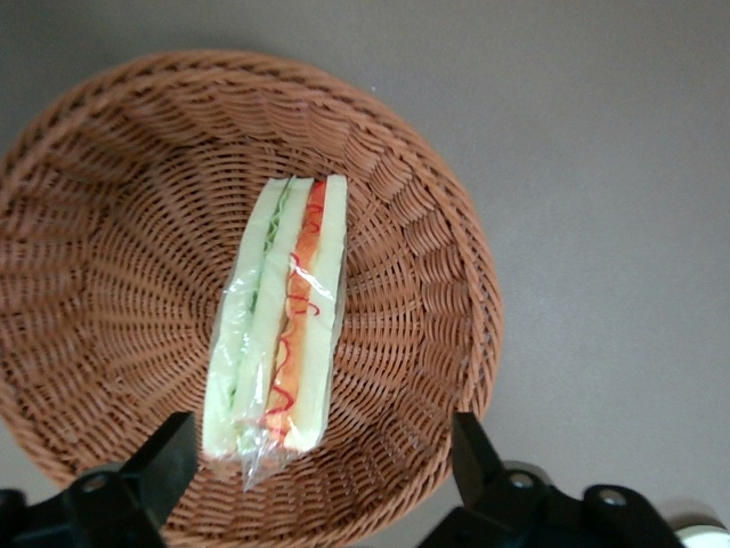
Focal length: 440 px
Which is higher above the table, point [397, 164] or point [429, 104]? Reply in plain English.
It's point [397, 164].
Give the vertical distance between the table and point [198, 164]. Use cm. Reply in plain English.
Its height is 1.8 cm.
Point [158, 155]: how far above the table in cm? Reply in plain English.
Its height is 2.7 cm.
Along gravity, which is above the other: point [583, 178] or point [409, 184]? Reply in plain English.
Point [409, 184] is higher.
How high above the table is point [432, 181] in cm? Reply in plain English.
It's 5.9 cm up.
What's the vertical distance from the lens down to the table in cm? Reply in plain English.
It's 28.5 cm up.
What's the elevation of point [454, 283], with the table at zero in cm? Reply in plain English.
It's 4.1 cm up.
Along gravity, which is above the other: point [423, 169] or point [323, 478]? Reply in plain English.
It's point [423, 169].
